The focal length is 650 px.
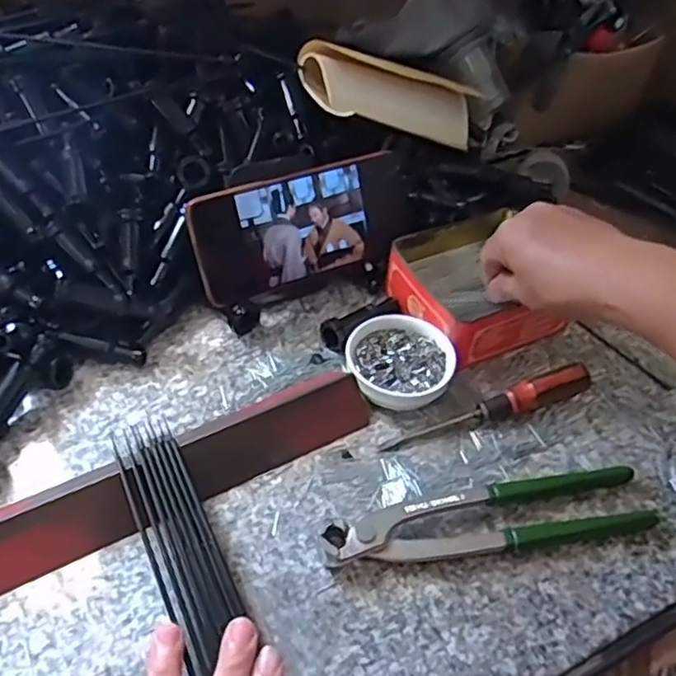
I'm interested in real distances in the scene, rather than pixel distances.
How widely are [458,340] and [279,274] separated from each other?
139mm

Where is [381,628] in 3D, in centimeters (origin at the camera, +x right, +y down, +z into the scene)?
(2.3, 15.3, 34.3)

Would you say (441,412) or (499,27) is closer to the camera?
(441,412)

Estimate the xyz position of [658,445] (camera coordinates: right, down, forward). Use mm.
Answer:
(216, 72, 440)

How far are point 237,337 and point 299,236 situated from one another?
8.8cm

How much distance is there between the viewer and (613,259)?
0.38m

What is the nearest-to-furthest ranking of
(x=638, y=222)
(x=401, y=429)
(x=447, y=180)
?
(x=401, y=429)
(x=447, y=180)
(x=638, y=222)

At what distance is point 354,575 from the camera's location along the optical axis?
362 mm

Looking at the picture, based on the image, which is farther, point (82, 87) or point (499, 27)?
point (499, 27)

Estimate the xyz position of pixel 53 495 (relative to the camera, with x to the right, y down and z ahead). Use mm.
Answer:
(-159, 88, 365)

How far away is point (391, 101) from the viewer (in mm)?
601

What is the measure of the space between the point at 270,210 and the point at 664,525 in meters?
0.33

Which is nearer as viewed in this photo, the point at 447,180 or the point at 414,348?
the point at 414,348

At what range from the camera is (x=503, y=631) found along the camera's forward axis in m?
0.35

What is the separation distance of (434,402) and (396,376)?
0.03 meters

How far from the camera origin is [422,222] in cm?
53.5

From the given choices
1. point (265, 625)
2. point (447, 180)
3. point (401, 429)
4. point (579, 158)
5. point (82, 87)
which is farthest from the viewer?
point (579, 158)

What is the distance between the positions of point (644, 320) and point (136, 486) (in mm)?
296

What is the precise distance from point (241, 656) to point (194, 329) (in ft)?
0.81

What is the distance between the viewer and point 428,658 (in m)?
0.34

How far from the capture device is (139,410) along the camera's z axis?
43.0 cm

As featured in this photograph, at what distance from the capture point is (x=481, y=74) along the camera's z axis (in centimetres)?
70.1

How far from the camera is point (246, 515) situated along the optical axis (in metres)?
0.38
